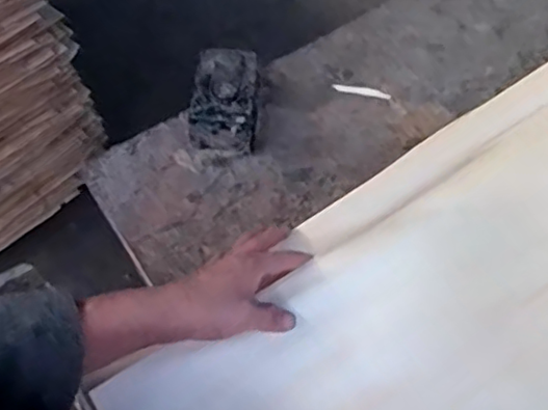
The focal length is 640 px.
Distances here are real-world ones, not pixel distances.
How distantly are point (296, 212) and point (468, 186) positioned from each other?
0.17m

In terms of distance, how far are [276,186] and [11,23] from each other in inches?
25.61

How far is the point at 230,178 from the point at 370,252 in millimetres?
205

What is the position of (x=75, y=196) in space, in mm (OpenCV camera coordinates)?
(-467, -19, 1474)

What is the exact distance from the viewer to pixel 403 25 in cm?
81.5

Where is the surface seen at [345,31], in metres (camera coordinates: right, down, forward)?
(0.090, -0.221, 0.818)

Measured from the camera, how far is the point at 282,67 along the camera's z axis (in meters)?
0.78

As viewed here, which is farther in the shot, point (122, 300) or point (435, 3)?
point (435, 3)

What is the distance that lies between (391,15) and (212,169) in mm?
317

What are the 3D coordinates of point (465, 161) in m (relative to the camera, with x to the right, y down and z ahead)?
(0.182, -0.043, 0.639)

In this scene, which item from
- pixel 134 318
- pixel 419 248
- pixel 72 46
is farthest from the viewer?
pixel 72 46

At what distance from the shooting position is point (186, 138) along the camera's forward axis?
0.74 metres

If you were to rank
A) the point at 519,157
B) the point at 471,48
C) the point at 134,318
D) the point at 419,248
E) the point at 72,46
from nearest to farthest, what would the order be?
the point at 134,318, the point at 419,248, the point at 519,157, the point at 471,48, the point at 72,46

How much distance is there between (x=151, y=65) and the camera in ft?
6.41

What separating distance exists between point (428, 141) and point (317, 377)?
270 millimetres

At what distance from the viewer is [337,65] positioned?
0.79 metres

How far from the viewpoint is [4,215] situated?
1350 mm

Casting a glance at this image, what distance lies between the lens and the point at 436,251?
586 millimetres

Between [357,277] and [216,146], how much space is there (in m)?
0.24

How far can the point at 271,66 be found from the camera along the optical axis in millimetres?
782

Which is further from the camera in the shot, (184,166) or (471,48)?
(471,48)

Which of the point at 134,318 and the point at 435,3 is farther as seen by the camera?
the point at 435,3

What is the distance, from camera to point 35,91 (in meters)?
1.20
